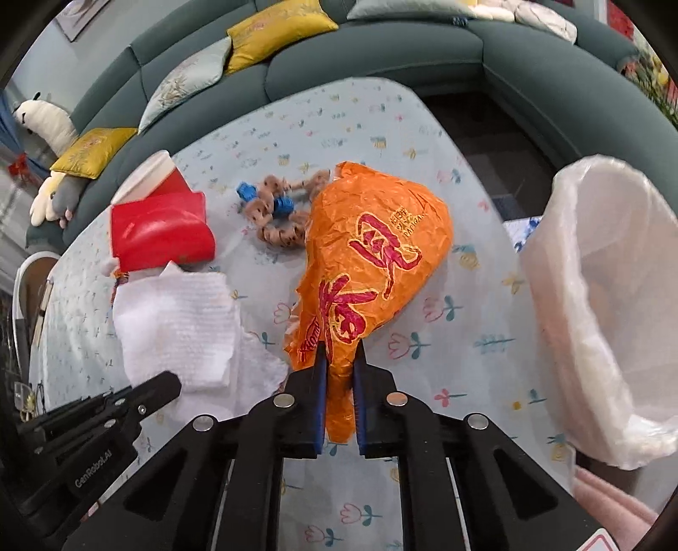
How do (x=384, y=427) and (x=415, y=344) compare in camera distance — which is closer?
(x=384, y=427)

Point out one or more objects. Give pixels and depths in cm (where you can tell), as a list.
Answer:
- teal sofa (382, 55)
- orange snack bag (373, 254): 11.1 cm
- white bin bag (602, 297)

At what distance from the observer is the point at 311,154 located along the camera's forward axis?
0.774ft

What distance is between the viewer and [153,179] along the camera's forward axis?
182 mm

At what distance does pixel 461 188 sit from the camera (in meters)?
0.175

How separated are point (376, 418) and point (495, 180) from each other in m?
0.844

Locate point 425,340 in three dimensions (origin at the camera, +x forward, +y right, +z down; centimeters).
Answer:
(14.2, 4.8, 3.1)

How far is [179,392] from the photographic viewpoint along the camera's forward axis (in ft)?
0.438

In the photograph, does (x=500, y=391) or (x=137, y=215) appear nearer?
(x=500, y=391)

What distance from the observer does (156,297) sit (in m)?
0.131

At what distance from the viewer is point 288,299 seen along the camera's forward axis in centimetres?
17.7

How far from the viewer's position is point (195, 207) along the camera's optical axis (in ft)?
0.622

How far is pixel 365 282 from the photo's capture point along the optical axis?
0.108 m

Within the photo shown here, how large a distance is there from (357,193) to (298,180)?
0.124 metres

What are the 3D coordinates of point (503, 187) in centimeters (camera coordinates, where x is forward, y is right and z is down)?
(65.4, 50.0, -30.2)

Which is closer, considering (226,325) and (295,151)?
(226,325)

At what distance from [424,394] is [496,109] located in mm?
1204

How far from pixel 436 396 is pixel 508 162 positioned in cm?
89.7
